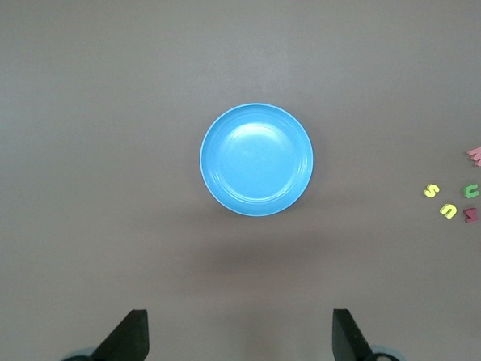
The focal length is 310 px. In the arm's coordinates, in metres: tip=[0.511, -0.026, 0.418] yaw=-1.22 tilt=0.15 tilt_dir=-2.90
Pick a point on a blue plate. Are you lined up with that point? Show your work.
Blue plate: at (255, 157)
Where the gripper would land: (259, 177)
Offset right in the picture: about -0.005 m
Offset up in the picture: about 0.035 m
Picture right, in the arm's axes = (cos(yaw), sin(yaw)) = (cos(-1.22), sin(-1.22)) = (0.344, -0.939)
Picture up, in the arm's axes = (-sin(yaw), cos(yaw)) = (0.939, 0.344)
Move = offset right * picture right + offset up * picture up = -0.005 * (0.344, -0.939) + 0.035 * (0.939, 0.344) = (0.031, 0.017) m
Goal = tip + move = (0.511, -0.026) + (0.031, 0.017) = (0.542, -0.009) m
Distance to move = sqrt(0.031^2 + 0.017^2) = 0.035 m
Lined up (within 0.02 m)? 0.035 >= 0.02, so no
